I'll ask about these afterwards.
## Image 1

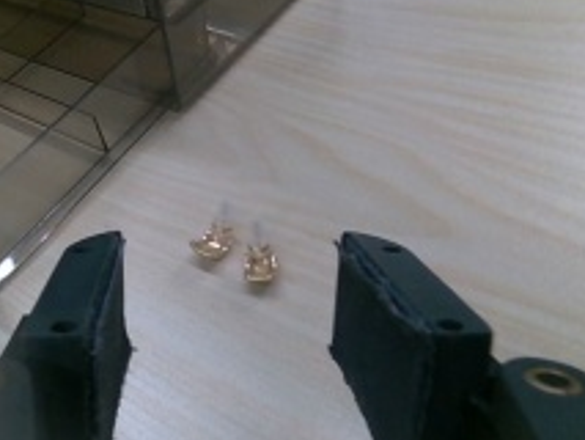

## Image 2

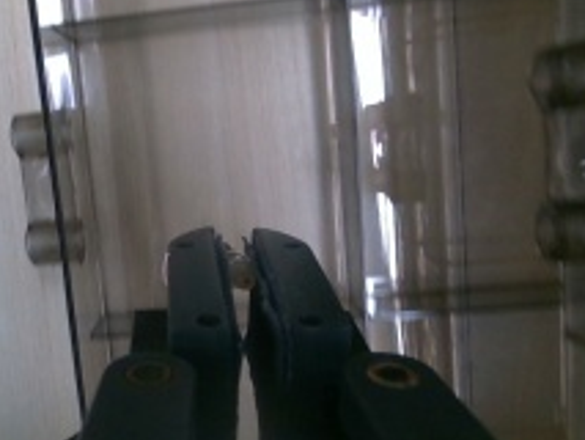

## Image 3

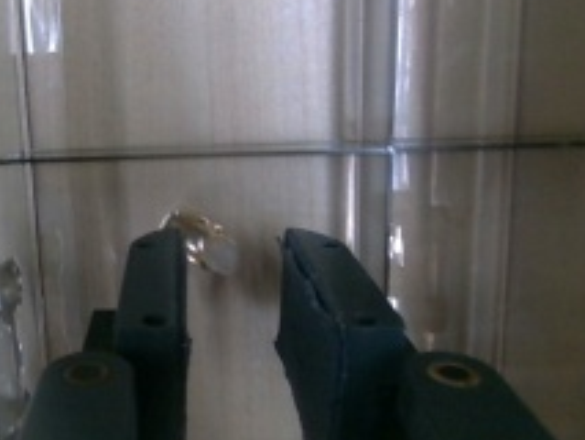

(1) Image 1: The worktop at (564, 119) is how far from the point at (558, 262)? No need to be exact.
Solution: 6 centimeters
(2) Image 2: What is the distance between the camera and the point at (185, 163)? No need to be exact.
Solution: 15 centimeters
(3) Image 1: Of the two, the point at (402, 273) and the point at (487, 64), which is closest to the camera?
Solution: the point at (402, 273)
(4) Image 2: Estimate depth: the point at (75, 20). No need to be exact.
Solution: 14 centimeters
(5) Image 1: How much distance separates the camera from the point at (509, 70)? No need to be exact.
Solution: 24 centimeters
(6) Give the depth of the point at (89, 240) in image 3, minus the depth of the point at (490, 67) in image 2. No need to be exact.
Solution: -4 centimeters
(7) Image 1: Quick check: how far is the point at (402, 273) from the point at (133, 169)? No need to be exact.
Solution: 14 centimeters
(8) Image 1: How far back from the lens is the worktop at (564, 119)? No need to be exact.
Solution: 22 centimeters
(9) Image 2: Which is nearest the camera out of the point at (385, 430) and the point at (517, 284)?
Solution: the point at (385, 430)
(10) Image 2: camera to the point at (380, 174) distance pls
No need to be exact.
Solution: 16 centimeters
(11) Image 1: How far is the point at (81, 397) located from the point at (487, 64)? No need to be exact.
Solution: 21 centimeters
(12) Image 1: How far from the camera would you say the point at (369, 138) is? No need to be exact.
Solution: 22 centimeters
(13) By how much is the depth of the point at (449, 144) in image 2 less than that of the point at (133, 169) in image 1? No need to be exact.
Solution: 5 centimeters
